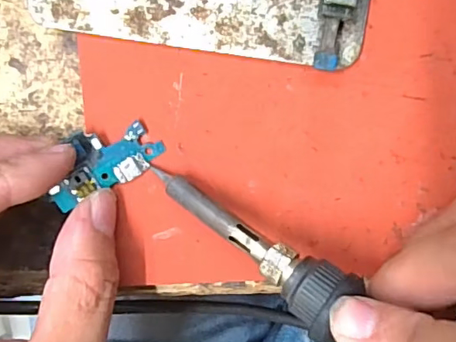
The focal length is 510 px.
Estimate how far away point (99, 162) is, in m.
0.181
